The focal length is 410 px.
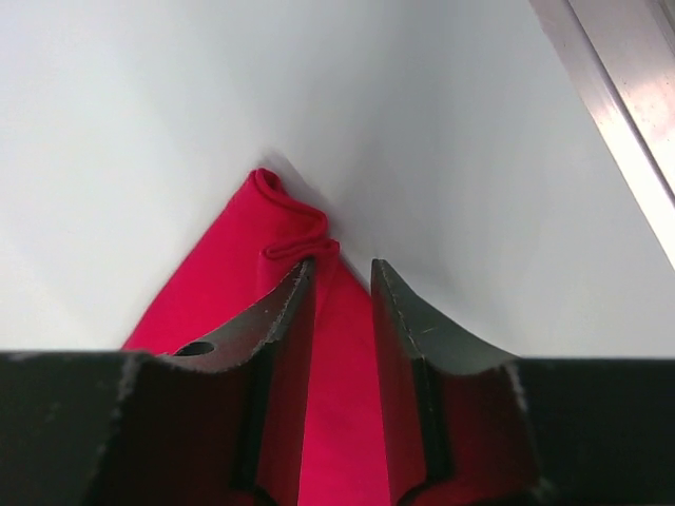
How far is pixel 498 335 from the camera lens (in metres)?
0.152

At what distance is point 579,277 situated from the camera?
5.35 inches

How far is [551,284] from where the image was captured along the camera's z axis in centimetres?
14.0

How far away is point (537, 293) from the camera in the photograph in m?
0.143

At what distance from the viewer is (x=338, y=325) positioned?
0.167 m

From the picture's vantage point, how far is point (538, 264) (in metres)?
0.140

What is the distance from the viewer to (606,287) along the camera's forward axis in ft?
0.438

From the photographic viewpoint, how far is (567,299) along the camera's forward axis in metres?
0.139

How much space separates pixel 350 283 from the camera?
0.165 meters
